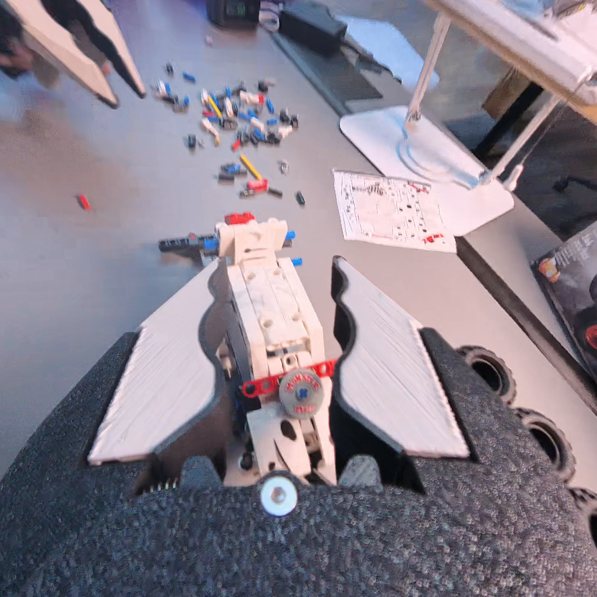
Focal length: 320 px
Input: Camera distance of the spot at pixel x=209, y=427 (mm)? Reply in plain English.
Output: The z-distance from the camera to the spot at pixel x=209, y=427 is 69mm.
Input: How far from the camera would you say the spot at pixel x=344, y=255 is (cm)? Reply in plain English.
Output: The spot at pixel x=344, y=255 lies at roughly 31.8cm from the camera.
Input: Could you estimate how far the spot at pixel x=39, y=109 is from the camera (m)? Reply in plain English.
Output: The camera sees the spot at pixel x=39, y=109 at a depth of 0.305m.
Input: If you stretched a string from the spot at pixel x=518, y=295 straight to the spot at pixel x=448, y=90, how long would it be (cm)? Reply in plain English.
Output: Between the spot at pixel x=518, y=295 and the spot at pixel x=448, y=90, the distance is 255.9cm.
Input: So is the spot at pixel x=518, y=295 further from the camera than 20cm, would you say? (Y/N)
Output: Y
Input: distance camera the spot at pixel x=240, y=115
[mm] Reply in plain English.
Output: From the viewpoint of this photo, the spot at pixel x=240, y=115 is 381mm away.
